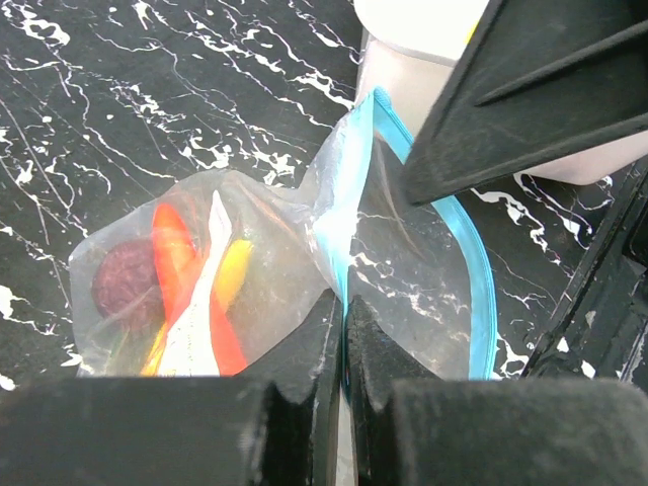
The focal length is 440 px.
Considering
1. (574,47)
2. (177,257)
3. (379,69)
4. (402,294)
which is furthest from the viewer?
(402,294)

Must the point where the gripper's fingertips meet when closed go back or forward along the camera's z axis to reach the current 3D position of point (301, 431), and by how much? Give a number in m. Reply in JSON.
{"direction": "back", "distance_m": 0.100}

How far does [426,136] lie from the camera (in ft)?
0.436

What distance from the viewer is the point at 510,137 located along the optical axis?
125 millimetres

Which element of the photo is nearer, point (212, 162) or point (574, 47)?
point (574, 47)

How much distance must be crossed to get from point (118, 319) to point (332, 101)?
27.0 cm

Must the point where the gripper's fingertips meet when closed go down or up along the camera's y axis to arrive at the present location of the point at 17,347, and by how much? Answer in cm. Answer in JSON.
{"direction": "down", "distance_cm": 5.2}

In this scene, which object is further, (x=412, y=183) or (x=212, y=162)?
(x=212, y=162)

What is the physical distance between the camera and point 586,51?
110 mm

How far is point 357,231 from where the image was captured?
38.0 centimetres

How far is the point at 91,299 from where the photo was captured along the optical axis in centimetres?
32.8

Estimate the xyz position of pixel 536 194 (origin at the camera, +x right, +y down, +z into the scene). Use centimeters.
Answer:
(21.2, -4.8, 42.4)

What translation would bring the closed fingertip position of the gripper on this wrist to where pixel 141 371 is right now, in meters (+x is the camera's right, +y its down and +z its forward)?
(-0.136, 0.070, 0.166)

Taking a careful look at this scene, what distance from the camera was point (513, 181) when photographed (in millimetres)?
426

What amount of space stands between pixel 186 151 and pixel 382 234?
0.603 ft

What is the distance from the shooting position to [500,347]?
1.178 feet

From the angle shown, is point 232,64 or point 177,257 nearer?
point 177,257

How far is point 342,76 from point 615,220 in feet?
1.031

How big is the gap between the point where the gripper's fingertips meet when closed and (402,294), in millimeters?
225

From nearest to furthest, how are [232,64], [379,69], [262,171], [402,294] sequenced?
[379,69] → [402,294] → [262,171] → [232,64]

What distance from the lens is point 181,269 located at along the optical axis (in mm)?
338

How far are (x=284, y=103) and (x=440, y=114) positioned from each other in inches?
12.28

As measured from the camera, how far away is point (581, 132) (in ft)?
0.385

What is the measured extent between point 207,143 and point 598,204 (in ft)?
1.279

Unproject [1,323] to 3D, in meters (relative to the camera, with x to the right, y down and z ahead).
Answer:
(-0.224, 0.056, 0.314)

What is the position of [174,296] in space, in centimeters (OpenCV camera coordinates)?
(-11.0, 4.0, 33.1)

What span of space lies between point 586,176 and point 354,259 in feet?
0.800
